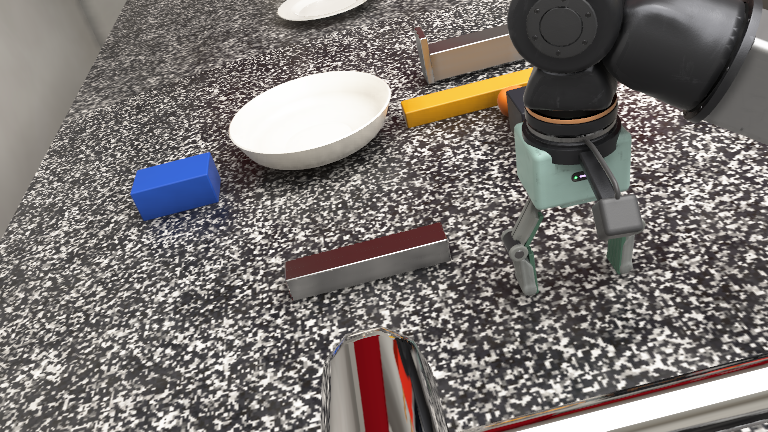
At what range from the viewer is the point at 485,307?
1.946 ft

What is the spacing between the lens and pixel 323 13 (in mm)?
1271

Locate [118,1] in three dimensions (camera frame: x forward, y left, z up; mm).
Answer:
(2390, 890, 719)

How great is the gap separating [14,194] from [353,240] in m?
1.230

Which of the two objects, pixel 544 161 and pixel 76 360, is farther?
pixel 76 360

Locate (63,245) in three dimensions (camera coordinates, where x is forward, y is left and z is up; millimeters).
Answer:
(816, 367, -34)

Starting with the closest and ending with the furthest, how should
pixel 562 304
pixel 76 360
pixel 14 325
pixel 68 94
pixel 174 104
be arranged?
pixel 562 304
pixel 76 360
pixel 14 325
pixel 174 104
pixel 68 94

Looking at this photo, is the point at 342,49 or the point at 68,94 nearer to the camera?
the point at 342,49

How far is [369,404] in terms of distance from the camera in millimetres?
123

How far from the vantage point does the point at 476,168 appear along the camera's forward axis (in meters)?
0.767

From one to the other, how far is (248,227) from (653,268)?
16.14 inches

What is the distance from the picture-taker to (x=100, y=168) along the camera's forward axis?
0.960m

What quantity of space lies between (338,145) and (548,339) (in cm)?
34.1

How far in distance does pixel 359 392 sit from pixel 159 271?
64.9cm

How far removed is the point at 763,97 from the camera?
42.7 cm

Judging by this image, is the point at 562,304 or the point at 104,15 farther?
the point at 104,15

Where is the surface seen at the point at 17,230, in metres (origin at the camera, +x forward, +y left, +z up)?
(0.868, 0.446, -0.018)

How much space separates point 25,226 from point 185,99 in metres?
0.322

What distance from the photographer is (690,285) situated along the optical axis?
0.565m

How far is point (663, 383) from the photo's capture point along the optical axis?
177 mm

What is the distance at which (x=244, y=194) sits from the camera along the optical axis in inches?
32.47

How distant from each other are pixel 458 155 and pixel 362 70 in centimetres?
30.8

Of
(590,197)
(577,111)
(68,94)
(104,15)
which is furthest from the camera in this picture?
(104,15)
